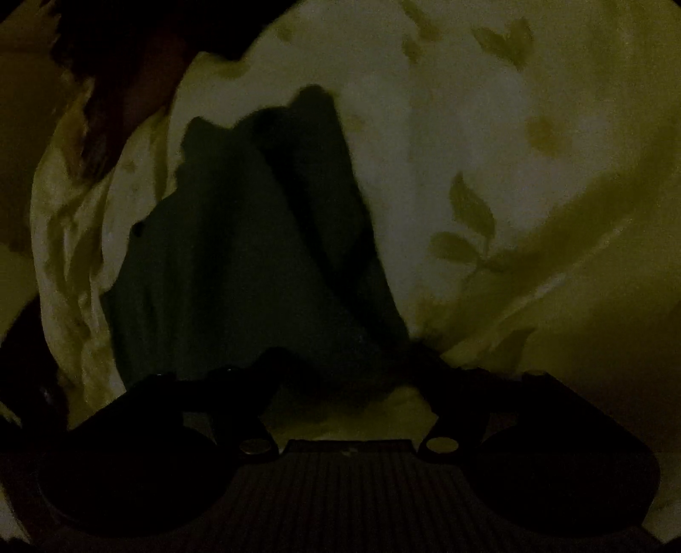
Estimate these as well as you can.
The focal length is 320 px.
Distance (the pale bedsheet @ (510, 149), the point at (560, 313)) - 7 cm.
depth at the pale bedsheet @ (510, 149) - 11 cm.
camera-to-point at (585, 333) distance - 10 cm.
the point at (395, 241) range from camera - 15 cm.
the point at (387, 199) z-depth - 15 cm.
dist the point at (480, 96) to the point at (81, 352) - 84 cm.
